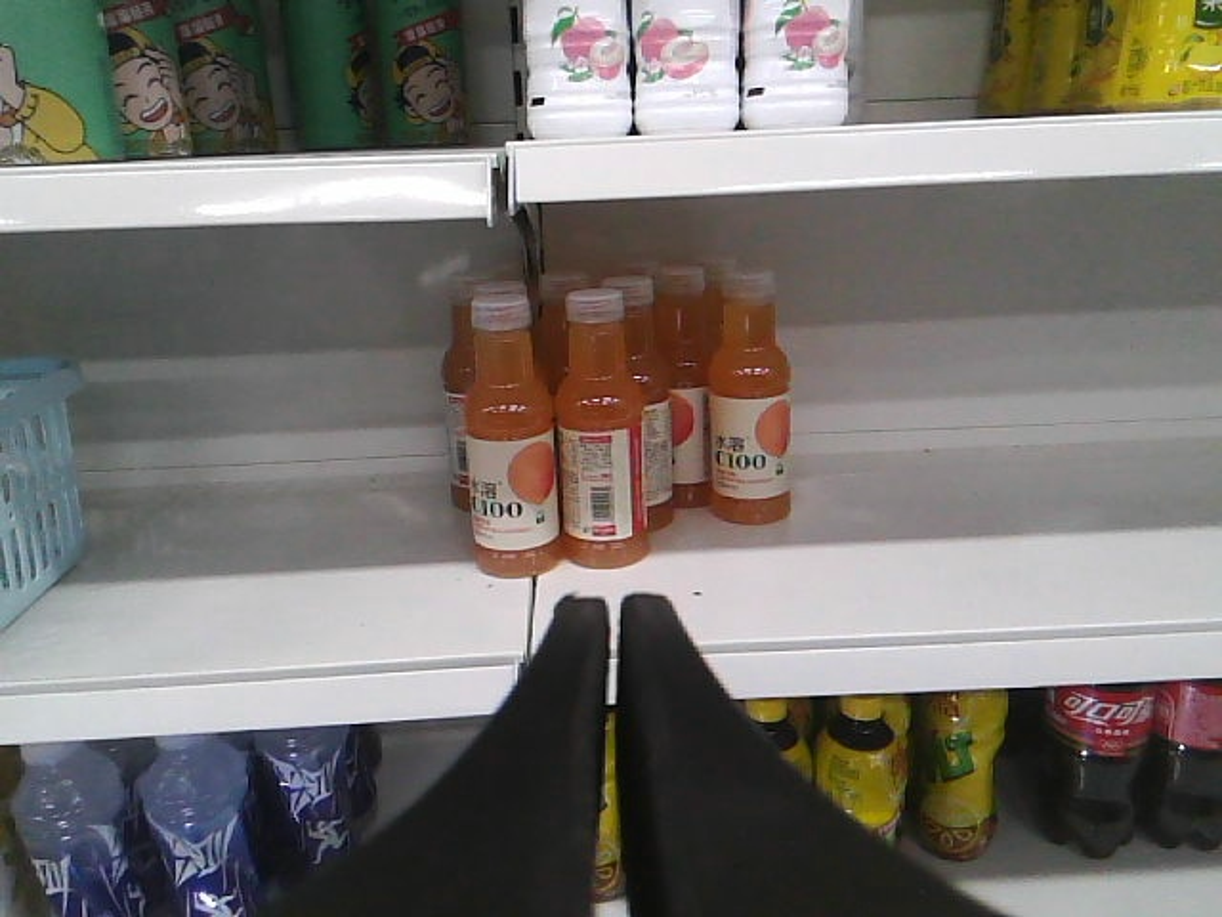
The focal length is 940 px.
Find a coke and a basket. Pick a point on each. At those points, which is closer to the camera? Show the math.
Coke: at (1096, 725), depth ≈ 75.2 cm
Basket: at (41, 495), depth ≈ 65.9 cm
Comparison: 65.9 < 75.2
Answer: basket
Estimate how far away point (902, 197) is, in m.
0.834
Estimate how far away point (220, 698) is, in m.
0.565
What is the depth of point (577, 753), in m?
0.080
